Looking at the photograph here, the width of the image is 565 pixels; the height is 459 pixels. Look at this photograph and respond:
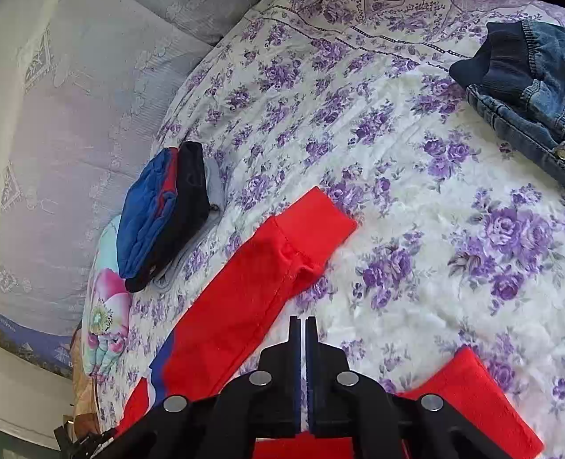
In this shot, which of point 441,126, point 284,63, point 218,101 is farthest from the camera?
point 218,101

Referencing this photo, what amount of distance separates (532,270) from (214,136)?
1.989 ft

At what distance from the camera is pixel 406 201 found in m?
0.192

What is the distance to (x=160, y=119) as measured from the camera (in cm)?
62.8

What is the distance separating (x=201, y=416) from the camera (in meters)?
0.064

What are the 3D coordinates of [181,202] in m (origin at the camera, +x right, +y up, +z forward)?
(-0.156, 0.043, 0.402)

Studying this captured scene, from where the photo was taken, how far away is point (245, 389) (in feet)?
0.227

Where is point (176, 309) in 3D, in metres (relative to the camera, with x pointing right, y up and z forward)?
(-0.182, -0.131, 0.424)

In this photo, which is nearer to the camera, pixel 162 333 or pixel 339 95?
pixel 339 95

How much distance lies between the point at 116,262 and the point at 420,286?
0.757m

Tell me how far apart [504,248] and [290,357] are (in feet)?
0.446

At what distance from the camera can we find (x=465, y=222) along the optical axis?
0.486 feet

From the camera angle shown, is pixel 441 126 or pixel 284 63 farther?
pixel 284 63

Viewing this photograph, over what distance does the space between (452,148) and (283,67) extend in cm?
39.6

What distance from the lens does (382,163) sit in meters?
0.227

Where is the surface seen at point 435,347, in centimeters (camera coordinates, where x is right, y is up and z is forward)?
(8.8, -6.7, 13.0)

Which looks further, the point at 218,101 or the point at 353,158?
the point at 218,101

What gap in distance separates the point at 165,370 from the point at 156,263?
187 millimetres

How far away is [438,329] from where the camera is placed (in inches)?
5.26

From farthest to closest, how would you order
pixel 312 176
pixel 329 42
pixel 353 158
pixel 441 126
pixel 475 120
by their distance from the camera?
pixel 329 42 → pixel 312 176 → pixel 353 158 → pixel 441 126 → pixel 475 120

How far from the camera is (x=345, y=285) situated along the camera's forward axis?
0.203 meters

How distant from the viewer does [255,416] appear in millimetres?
63

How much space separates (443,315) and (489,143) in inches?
5.20
